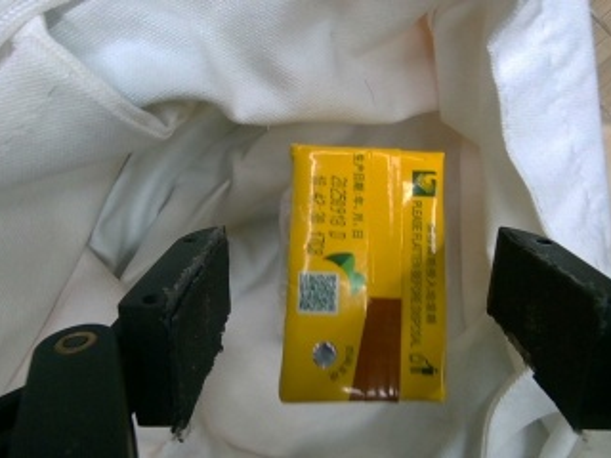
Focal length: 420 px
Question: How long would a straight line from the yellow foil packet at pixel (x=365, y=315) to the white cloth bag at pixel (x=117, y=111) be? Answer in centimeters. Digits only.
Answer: 8.1

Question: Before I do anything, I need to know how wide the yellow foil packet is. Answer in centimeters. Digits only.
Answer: 3.8

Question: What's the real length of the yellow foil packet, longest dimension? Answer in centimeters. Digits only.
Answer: 6.1

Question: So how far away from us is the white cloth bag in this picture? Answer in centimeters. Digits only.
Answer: 10.5

